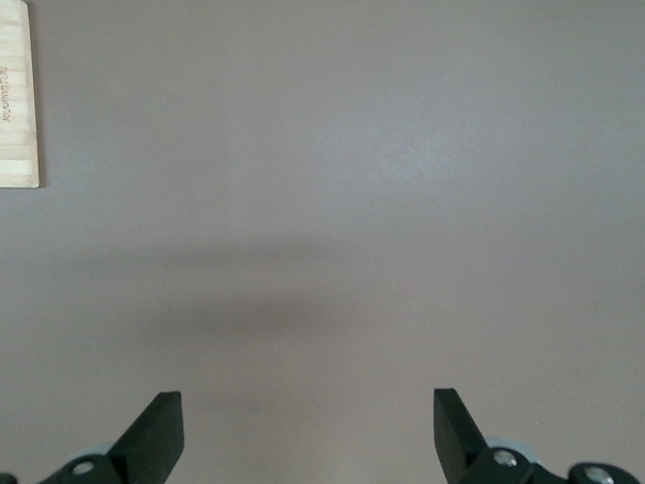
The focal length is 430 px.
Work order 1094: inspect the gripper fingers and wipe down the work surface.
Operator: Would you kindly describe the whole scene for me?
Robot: The view looks onto a mostly bare, smooth, greyish surface. Part of a light wooden board with some markings shows at the upper left, and two black gripper fingers reach in from the bottom corners.
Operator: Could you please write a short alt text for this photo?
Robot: A robot gripper's two dark fingers over a plain greyish surface, with the edge of a pale wooden board at the upper left.
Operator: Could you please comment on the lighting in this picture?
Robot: The lighting is soft, with a faint bright sheen and some blurry shadows on the surface.
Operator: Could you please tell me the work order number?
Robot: Work order 1094
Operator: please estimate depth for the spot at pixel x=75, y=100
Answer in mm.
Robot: 576 mm
